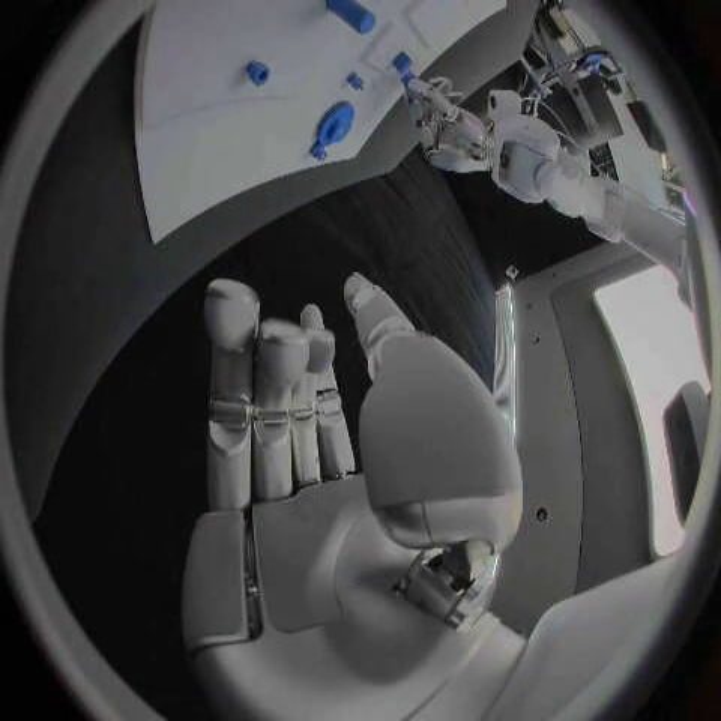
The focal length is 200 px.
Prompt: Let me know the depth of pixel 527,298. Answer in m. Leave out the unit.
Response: 2.05

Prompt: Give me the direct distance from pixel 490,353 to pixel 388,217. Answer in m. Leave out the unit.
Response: 1.63

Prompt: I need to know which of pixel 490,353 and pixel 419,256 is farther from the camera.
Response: pixel 490,353

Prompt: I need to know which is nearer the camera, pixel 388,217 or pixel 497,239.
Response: pixel 388,217

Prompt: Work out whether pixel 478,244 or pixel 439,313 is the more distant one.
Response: pixel 478,244

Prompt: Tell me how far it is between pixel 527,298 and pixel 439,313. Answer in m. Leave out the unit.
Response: 1.87

